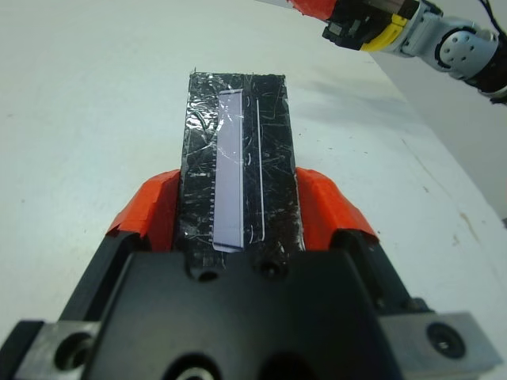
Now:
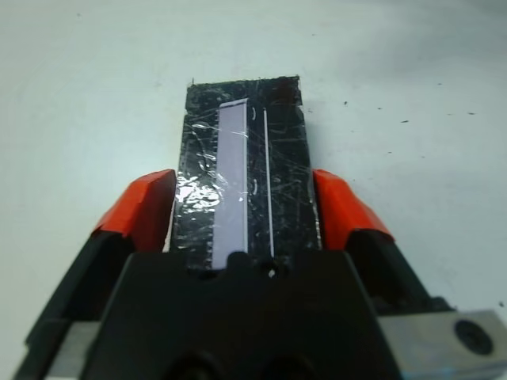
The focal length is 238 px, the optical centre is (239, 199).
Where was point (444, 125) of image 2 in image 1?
[340, 149]
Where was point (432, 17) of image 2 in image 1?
[342, 110]
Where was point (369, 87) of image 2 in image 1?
[305, 128]
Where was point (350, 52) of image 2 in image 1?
[298, 114]
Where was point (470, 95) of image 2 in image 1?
[355, 141]
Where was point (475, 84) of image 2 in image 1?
[359, 138]
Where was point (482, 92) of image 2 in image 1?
[361, 141]
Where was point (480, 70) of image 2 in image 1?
[363, 133]
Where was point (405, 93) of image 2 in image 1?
[323, 134]
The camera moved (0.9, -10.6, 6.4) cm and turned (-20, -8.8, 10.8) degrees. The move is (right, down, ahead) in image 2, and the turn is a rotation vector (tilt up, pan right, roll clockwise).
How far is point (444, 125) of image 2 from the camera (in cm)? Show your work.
Same point in image 1: (340, 149)
Lens distortion: small
Corrected for the turn = (340, 149) rotated by (20, 8.8, -10.8) degrees = (386, 13)
Disparity in y = 13 - 125 = -112 px
Pixels from centre = 13 - 199 = -186 px
Depth = (focal length * move down - pixels from centre * move ahead) / disparity = (238 * (-10.6) - (-186) * 6.4) / (-112) = (-2522.8 - (-1190.4)) / (-112) = -1332.4 / (-112) = 11.9 cm
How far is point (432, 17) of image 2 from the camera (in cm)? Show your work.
Same point in image 1: (342, 110)
Lens distortion: too large to triangulate
Depth by eye ≈ 14.7 cm
